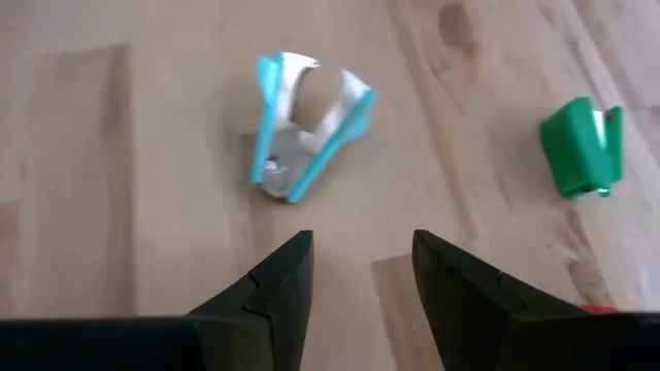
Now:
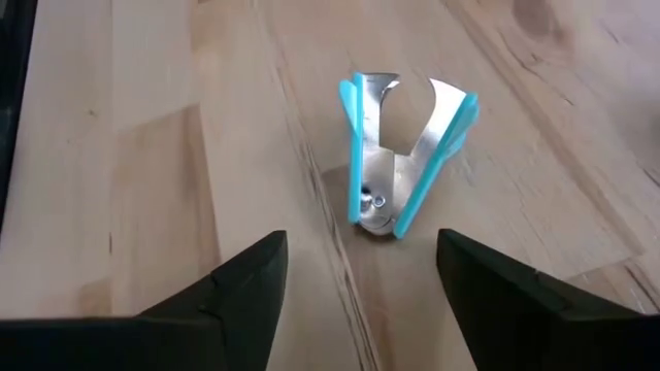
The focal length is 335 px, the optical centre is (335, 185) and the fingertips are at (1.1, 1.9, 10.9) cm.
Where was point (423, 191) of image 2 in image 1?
[317, 167]
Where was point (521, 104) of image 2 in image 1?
[422, 105]
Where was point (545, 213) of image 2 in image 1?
[416, 199]
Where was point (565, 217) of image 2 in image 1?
[431, 205]
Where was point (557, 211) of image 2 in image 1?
[426, 199]
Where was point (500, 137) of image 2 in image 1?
[400, 131]
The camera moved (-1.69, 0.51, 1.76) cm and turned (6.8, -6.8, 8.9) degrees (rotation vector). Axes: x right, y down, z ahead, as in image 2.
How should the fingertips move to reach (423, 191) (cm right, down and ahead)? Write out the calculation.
In image 1: (317, 167)
Lens distortion: small
With the camera's turn undone = (317, 167) rotated by (-6.8, 6.8, -8.9) degrees = (357, 207)
Shift in x = 357 - 423 = -66 px
Pixels from centre = 357 - 335 = 22 px
Depth = (focal length * move right - pixels from centre * move ahead) / shift = (335 * (-1.69) - 22 * 1.76) / (-66) = (-566.15 - 38.72) / (-66) = -604.87 / (-66) = 9.2 cm
Right of the camera = (x - centre x) * depth / focal length = (423 - 335) * 9.2 / 335 = 2.4 cm
Down from the camera = (y - centre y) * depth / focal length = (191 - 185) * 9.2 / 335 = 0.2 cm
From the fingertips = (right, down, depth) - fingertips = (2.4, 0.2, 9.2) - (1.1, 1.9, 10.9) = (1.3, -1.7, -1.7) cm
Between the fingers? no
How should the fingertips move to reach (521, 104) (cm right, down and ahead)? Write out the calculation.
In image 1: (422, 105)
Lens distortion: small
With the camera's turn undone = (422, 105) rotated by (-6.8, 6.8, -8.9) degrees = (452, 128)
Shift in x = 452 - 521 = -69 px
Pixels from centre = 452 - 335 = 117 px
Depth = (focal length * move right - pixels from centre * move ahead) / shift = (335 * (-1.69) - 117 * 1.76) / (-69) = (-566.15 - 205.92) / (-69) = -772.07 / (-69) = 11.2 cm
Right of the camera = (x - centre x) * depth / focal length = (521 - 335) * 11.2 / 335 = 6.2 cm
Down from the camera = (y - centre y) * depth / focal length = (104 - 185) * 11.2 / 335 = -2.7 cm
From the fingertips = (right, down, depth) - fingertips = (6.2, -2.7, 11.2) - (1.1, 1.9, 10.9) = (5.1, -4.6, 0.3) cm
Between the fingers? no
